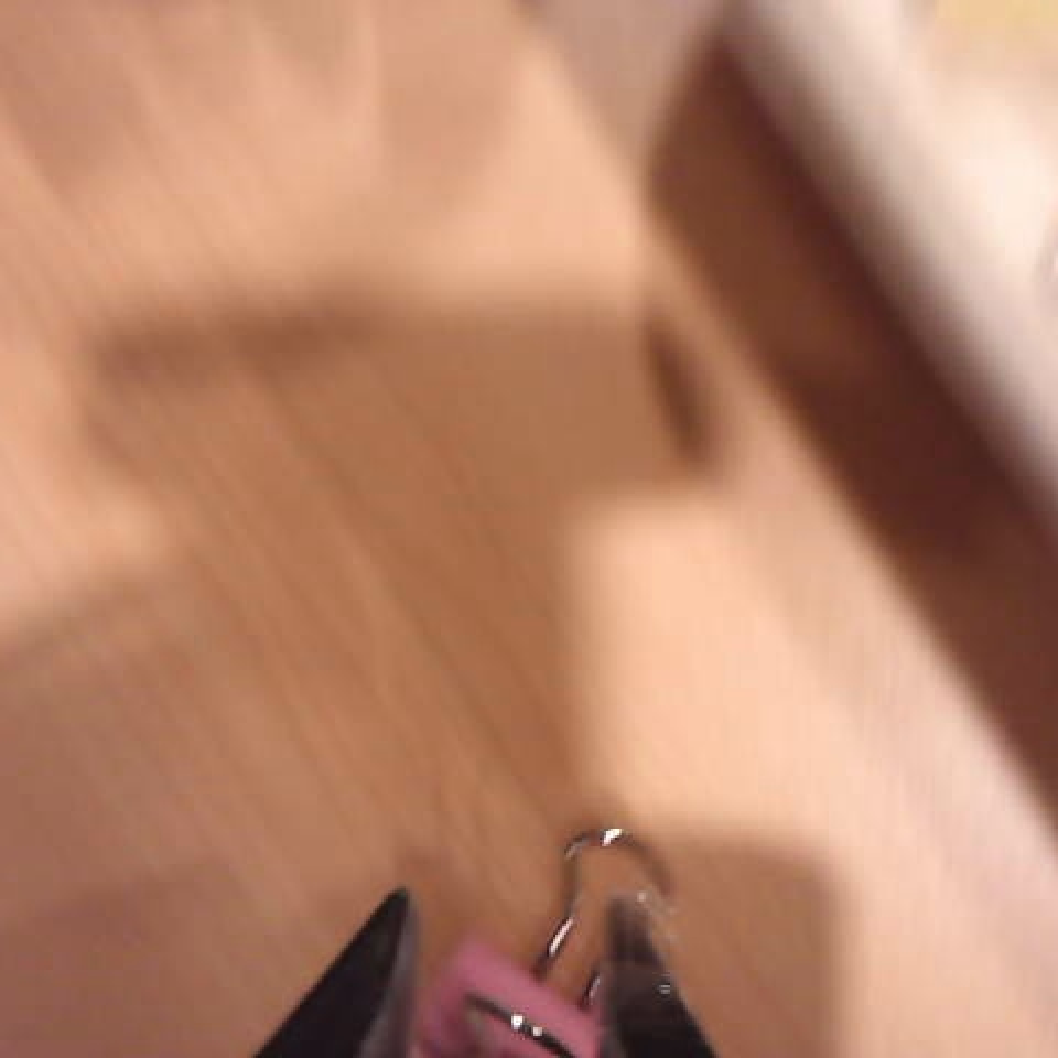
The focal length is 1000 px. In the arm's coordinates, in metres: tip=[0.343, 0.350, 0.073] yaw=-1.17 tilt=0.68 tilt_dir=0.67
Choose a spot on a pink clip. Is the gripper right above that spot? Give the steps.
Pink clip: pixel (483, 1023)
Spot straight below the gripper: (574, 851)
Offset right in the image ≈ -0.011 m
Offset up in the image ≈ -0.021 m
Image right, in the arm's axes = (cos(yaw), sin(yaw)) = (cos(-1.17), sin(-1.17)) = (0.390, -0.921)
Image up, in the arm's axes = (-sin(yaw), cos(yaw)) = (0.921, 0.390)
Move = offset right · image right + offset up · image up = -0.011 · (0.390, -0.921) + (-0.021) · (0.921, 0.390) = (-0.024, 0.002) m
Target = tip + move = (0.343, 0.350) + (-0.024, 0.002) = (0.319, 0.352) m
Length of the move = √((-0.024)² + 0.002²) = 0.024 m
Lined up (within 0.02 m)? 0.024 ≥ 0.02, so no
